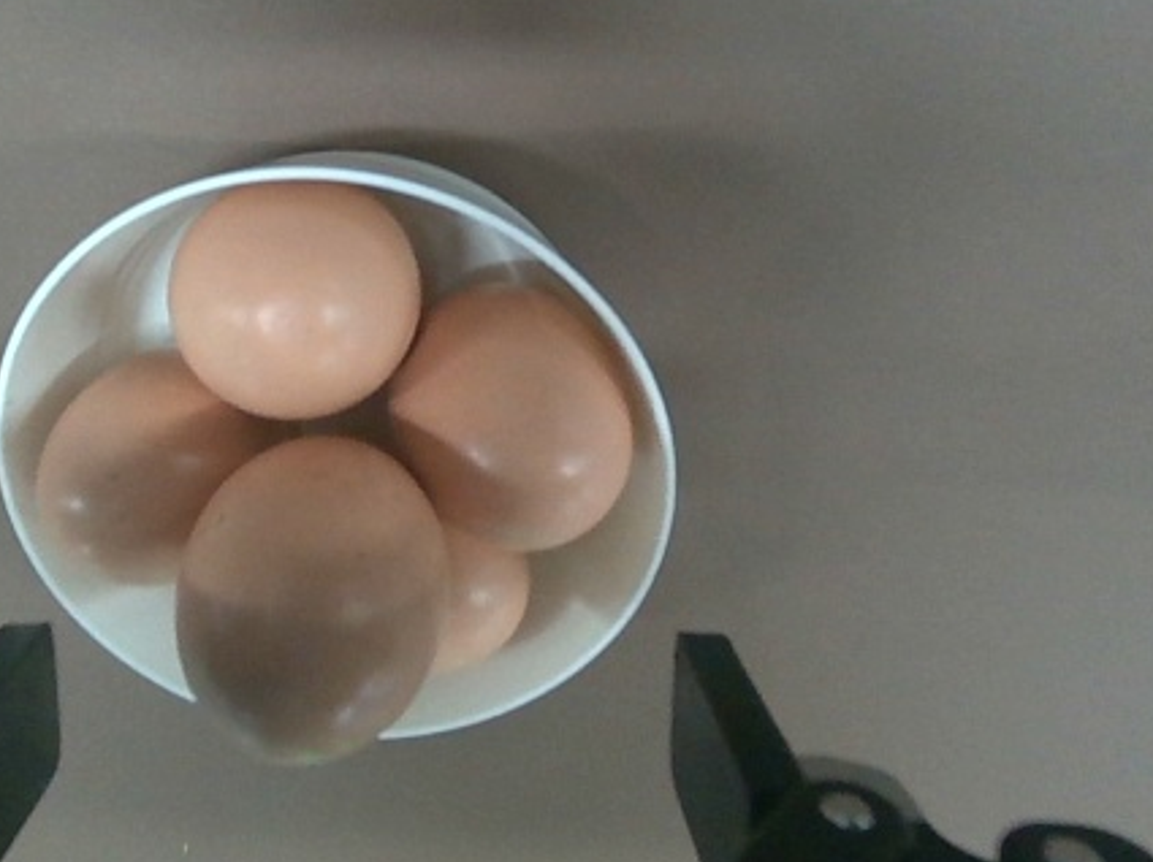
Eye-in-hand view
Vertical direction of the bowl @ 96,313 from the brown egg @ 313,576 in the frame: up
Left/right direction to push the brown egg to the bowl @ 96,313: left.
